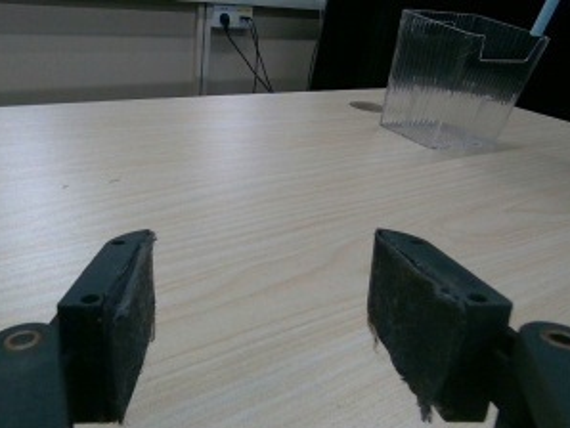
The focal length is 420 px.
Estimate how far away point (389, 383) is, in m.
0.163
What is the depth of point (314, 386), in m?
0.159
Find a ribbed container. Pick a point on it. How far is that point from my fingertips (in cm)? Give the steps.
Where the fingertips would meet: pixel (264, 256), depth ≈ 11.4 cm
Ribbed container: pixel (467, 56), depth ≈ 35.7 cm
Forward = object depth − fingertip depth = 35.7 − 11.4 = 24.3 cm
Right of the fingertips ≈ 19.7 cm
Down from the fingertips ≈ -15.8 cm
Straight-line distance = √(forward² + right² + down²) = √(24.3² + 19.7² + (-15.8)²) = 35.0 cm
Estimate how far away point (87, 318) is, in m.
0.067
